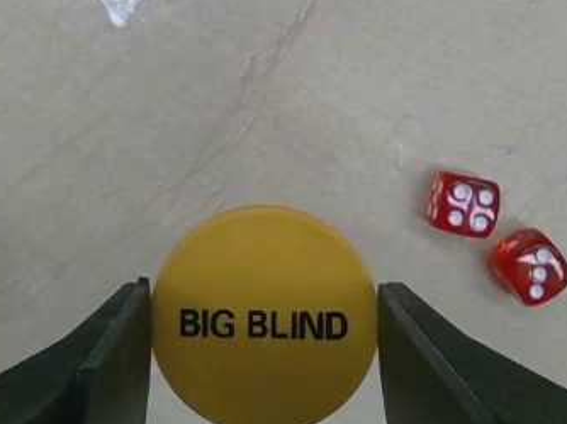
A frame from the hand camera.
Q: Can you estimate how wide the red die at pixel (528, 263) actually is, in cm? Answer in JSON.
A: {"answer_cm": 1.9}
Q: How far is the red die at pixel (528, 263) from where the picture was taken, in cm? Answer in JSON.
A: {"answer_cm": 21.8}
